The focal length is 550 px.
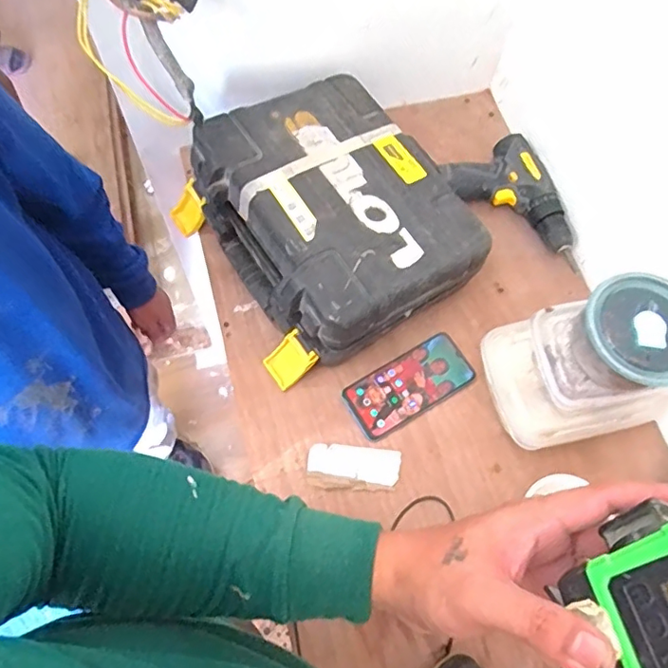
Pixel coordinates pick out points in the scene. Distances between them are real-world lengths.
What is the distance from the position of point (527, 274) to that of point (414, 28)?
15.06 inches

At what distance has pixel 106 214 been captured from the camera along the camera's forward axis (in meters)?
0.650

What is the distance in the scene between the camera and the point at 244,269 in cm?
72.0

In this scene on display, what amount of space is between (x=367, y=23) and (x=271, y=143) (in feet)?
0.809

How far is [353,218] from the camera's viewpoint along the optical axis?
0.634 metres

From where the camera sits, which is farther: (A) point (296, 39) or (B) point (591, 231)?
(B) point (591, 231)

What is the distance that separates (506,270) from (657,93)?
33.8 cm

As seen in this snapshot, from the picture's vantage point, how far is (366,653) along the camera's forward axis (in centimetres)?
58.3

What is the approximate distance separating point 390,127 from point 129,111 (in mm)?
350

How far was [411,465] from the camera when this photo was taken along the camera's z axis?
65.6cm

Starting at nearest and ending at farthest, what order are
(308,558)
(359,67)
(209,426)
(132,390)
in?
(308,558), (132,390), (359,67), (209,426)

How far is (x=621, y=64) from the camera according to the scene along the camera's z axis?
788 mm

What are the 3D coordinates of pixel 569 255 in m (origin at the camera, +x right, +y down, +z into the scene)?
(0.325, -0.108, 0.763)

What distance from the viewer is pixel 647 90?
2.599 feet

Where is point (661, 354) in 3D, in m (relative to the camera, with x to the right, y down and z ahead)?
(0.310, 0.019, 0.522)

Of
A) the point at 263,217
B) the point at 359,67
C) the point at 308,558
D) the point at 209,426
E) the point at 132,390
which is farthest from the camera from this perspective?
the point at 209,426

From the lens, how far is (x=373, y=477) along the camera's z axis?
2.136 feet

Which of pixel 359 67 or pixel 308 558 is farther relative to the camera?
pixel 359 67

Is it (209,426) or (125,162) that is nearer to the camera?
(209,426)

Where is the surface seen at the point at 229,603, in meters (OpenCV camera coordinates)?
(-0.064, 0.165, 0.338)

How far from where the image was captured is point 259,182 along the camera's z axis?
63.4cm

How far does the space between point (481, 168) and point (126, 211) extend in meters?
1.157

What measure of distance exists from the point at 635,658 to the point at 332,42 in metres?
0.766
